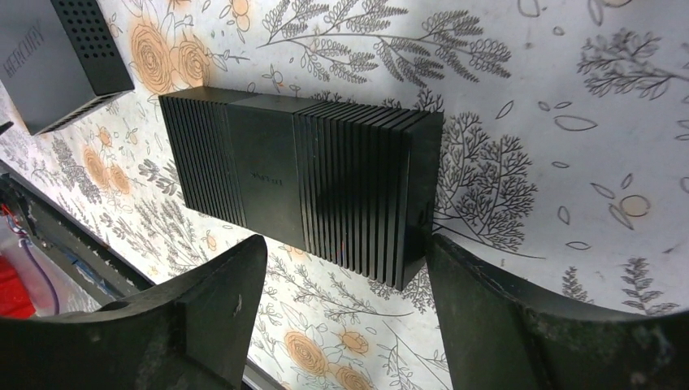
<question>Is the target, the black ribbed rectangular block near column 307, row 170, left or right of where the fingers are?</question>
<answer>left</answer>
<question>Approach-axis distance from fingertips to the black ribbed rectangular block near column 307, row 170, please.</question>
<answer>0.8 inches</answer>
